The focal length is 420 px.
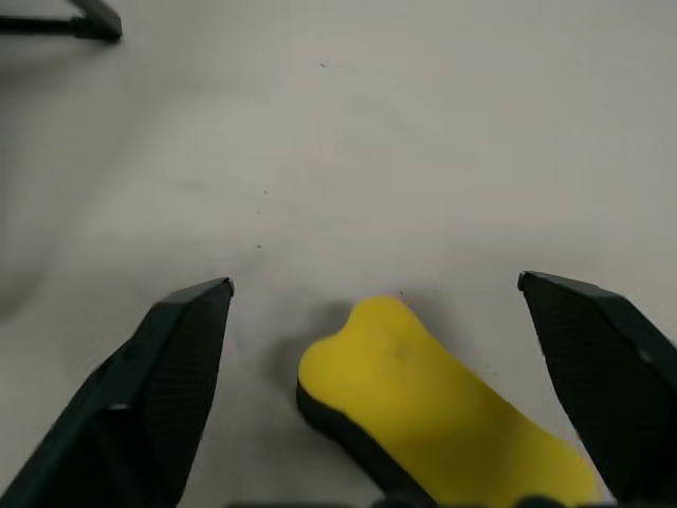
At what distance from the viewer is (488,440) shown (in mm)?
94

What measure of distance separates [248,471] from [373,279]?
0.071 metres

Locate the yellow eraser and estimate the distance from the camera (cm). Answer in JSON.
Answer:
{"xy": [433, 417], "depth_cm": 10.4}

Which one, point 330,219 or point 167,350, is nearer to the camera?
point 167,350

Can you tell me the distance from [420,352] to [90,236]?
0.112 metres

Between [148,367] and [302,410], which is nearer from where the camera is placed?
[148,367]

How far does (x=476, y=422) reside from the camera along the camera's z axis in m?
0.101

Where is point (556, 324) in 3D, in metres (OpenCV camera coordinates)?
(0.048, 0.015, 0.089)

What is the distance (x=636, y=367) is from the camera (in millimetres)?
66

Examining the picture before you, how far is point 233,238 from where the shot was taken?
0.489ft

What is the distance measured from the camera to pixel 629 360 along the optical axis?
0.220 feet

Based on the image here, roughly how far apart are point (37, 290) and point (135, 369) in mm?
86

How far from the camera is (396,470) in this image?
9.8 cm

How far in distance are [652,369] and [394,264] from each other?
9.3 cm

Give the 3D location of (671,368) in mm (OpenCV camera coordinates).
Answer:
(51, 18, 63)

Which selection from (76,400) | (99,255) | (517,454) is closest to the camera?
(76,400)

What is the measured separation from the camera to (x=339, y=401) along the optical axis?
0.105m

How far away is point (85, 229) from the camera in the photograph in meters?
0.139
